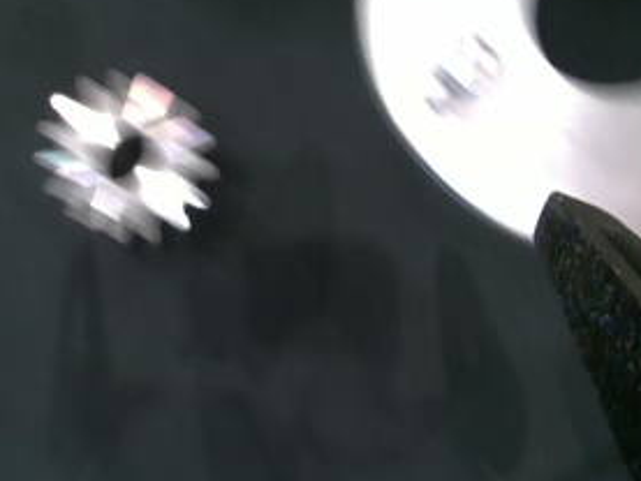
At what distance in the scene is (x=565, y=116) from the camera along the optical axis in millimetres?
219

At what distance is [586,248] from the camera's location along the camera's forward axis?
11.7 centimetres

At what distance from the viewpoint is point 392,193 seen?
22.2cm

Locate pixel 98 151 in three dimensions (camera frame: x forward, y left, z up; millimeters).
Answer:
(188, 58, 23)

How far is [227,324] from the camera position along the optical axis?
0.215 meters

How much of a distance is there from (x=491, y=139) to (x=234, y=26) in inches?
3.09

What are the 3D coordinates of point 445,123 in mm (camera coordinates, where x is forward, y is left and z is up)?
(215, -33, 32)

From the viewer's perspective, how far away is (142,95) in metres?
0.189

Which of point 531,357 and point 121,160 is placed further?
point 531,357

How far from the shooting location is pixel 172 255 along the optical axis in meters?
0.213

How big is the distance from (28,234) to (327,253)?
3.42 inches

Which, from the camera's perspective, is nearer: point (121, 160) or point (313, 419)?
point (121, 160)

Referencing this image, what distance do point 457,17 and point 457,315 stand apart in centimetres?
8.3

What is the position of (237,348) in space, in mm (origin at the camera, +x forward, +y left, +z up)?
(216, 25, -31)

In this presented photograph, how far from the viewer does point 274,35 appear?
0.218 m

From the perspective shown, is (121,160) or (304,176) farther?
(304,176)

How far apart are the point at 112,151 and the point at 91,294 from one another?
4.7 centimetres

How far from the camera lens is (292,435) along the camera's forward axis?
21.8 centimetres

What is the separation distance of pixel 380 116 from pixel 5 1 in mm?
115

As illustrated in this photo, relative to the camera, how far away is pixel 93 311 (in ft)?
0.691
